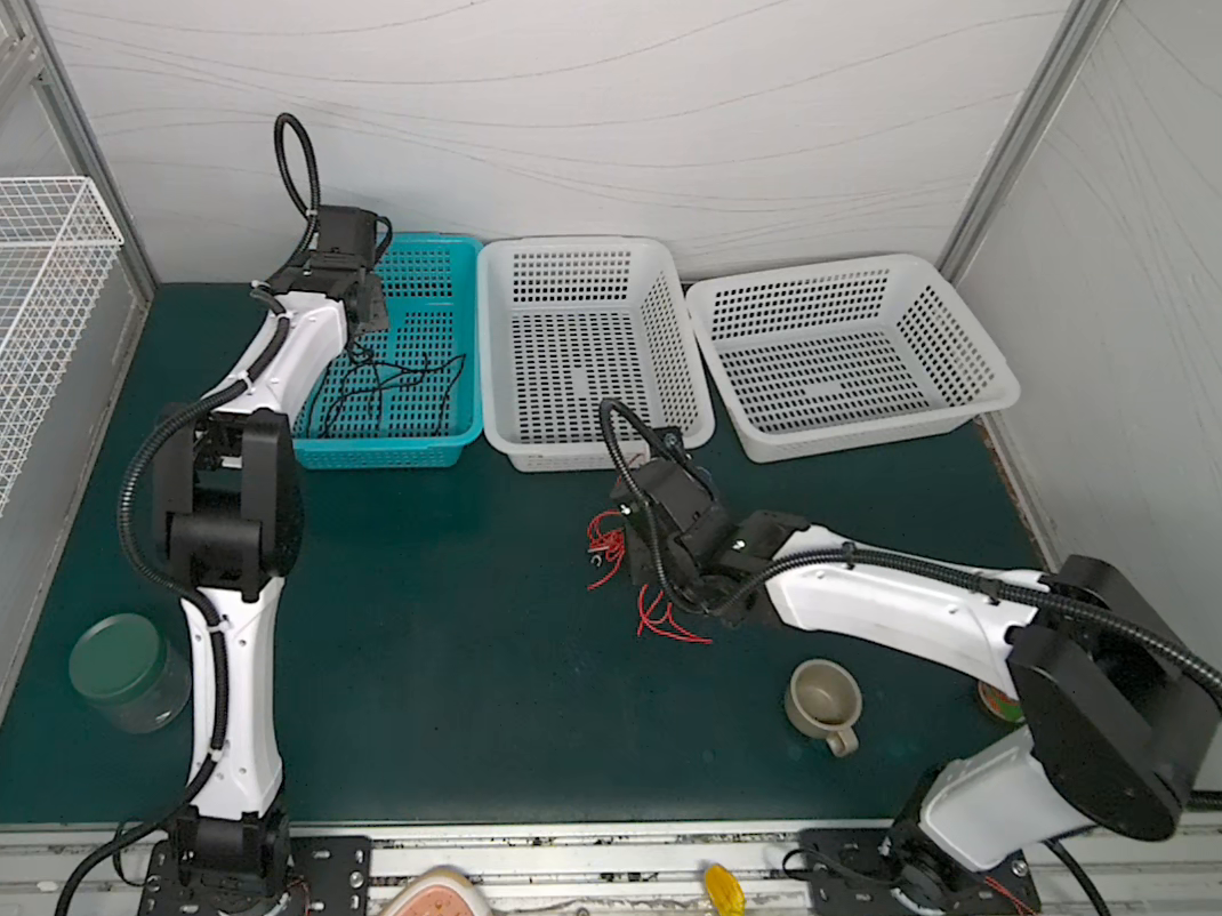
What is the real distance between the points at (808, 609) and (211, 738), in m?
0.455
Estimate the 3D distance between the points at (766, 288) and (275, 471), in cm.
67.8
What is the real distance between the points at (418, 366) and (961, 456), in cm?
70.2
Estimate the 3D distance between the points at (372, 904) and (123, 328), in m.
0.842
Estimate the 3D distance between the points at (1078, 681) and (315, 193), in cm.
72.6
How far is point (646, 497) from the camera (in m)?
0.685
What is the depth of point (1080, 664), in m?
0.450
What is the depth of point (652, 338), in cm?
114.3
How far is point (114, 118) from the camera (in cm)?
105.4
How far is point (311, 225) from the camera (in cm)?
84.3
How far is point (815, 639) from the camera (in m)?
0.601
